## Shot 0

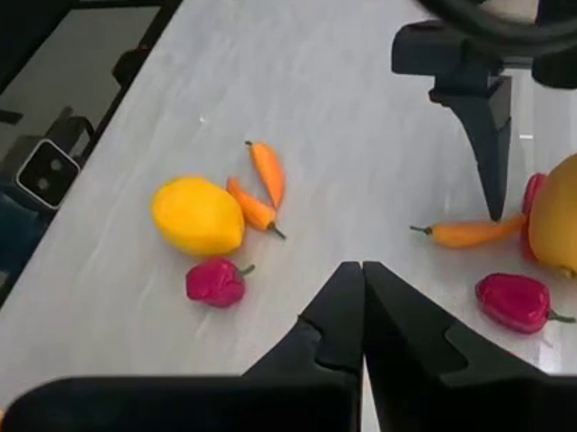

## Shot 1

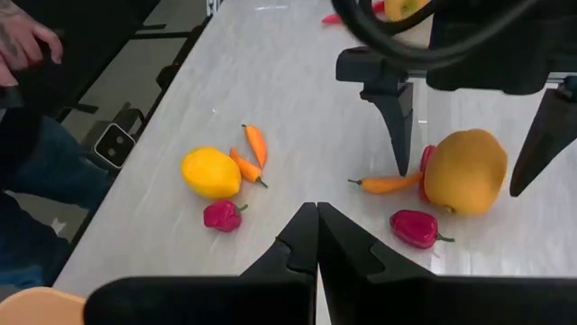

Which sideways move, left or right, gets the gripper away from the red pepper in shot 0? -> left
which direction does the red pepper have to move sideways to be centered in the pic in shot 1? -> left
